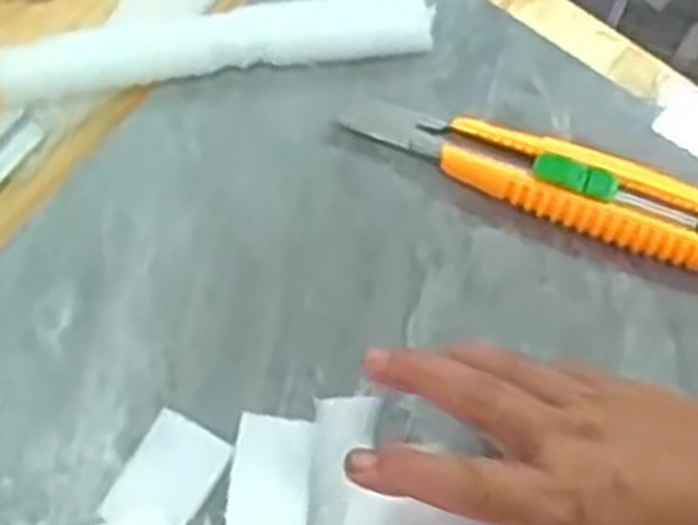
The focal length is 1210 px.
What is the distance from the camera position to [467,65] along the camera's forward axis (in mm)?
545

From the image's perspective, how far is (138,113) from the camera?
52.3 centimetres

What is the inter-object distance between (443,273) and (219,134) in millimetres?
114

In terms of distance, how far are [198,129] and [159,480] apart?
0.16 m

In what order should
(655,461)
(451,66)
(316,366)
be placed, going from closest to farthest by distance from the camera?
(655,461)
(316,366)
(451,66)

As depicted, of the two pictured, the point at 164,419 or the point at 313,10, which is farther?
the point at 313,10

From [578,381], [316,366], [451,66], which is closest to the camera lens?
[578,381]

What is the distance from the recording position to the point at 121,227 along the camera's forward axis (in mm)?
503

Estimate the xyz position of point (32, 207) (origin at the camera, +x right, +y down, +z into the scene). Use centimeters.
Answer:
(-13.7, -2.4, 52.7)

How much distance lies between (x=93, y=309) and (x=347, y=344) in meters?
0.10

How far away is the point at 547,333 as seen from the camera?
50.2 cm

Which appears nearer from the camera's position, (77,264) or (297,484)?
(297,484)

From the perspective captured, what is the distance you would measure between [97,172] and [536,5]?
8.82 inches

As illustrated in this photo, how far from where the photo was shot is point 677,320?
1.654 feet

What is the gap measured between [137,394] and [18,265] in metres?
0.08

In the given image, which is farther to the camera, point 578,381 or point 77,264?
point 77,264

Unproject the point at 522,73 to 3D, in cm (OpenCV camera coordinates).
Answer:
(7.8, -8.6, 54.4)

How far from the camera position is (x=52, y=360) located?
486 mm

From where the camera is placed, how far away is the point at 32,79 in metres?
0.52

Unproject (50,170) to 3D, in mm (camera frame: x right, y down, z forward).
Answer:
(-130, -40, 530)

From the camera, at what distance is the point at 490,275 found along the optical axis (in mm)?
507

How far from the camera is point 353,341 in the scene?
1.624 feet

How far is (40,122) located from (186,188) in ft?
0.24
